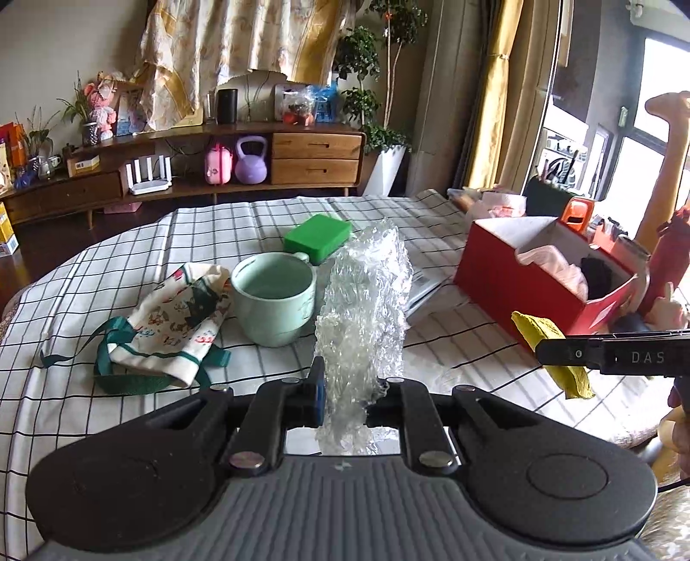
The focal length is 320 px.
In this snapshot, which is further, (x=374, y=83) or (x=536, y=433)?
(x=374, y=83)

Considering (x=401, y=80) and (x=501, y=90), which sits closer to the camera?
(x=501, y=90)

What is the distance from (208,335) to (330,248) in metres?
0.236

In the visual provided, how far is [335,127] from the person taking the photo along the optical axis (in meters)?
1.645

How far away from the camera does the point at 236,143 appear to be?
1.478 meters

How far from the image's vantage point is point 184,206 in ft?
5.300

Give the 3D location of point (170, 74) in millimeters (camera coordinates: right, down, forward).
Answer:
(-881, -1088, 1225)

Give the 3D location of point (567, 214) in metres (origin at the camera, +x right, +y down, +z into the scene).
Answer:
(0.526, -0.166, 0.607)

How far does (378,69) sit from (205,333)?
1.770 meters

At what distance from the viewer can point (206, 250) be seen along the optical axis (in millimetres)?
465

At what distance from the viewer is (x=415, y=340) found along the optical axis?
35.9 cm

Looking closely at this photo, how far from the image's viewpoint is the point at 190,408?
7.7cm

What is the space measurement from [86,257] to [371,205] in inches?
22.27

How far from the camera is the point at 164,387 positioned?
25.1 centimetres

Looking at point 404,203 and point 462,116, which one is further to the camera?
point 462,116

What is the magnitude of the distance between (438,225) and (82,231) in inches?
70.15

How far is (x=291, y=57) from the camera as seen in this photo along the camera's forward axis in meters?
1.396

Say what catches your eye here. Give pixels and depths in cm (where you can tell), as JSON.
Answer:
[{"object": "green sponge", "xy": [317, 235], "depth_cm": 47.7}, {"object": "mint green mug", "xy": [274, 298]}, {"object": "printed drawstring bag", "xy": [173, 319], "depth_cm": 32.3}, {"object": "checked tablecloth", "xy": [108, 414], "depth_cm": 22.3}]
